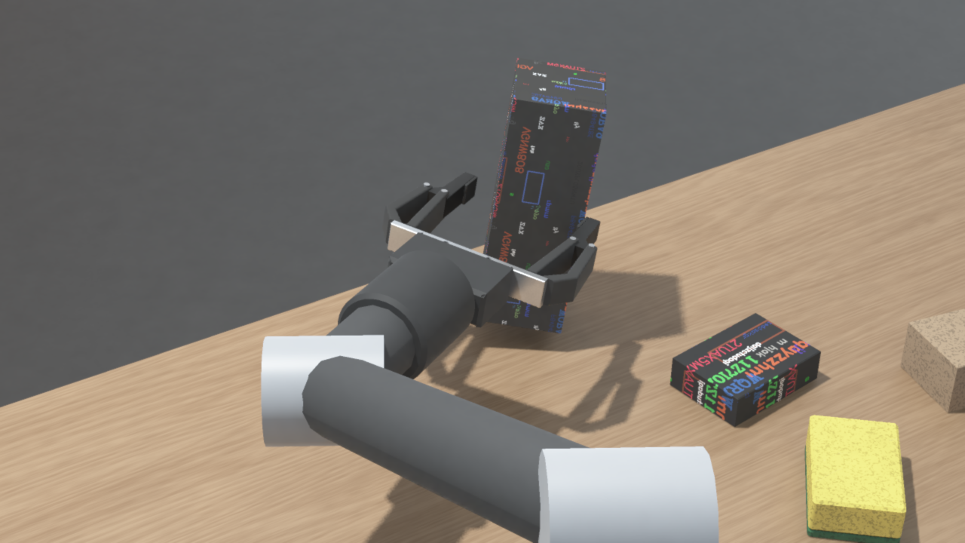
[request] What's the distance between the box at pixel column 544, row 173 and the spot at column 332, row 424?
[reply] 0.35 metres
[request] Looking at this photo, what's the depth of the sponge at pixel column 854, row 480?
[reply] 1.17 metres
[request] Next: the box at pixel column 544, row 173 or the spot at column 378, row 4, which is closer to the camera?
[reply] the box at pixel column 544, row 173
[request] Which one is deeper in the image, the spot at column 28, row 161 or the spot at column 844, row 40?
[reply] the spot at column 844, row 40
[request] What's the camera's distance to the spot at column 1, row 194?
[reply] 3.22 metres
[request] Say the depth of the spot at column 332, row 424.
[reply] 0.99 metres
[request] Looking from the camera, how much further away is the spot at column 567, row 314 than the spot at column 831, row 468?
[reply] 0.21 metres
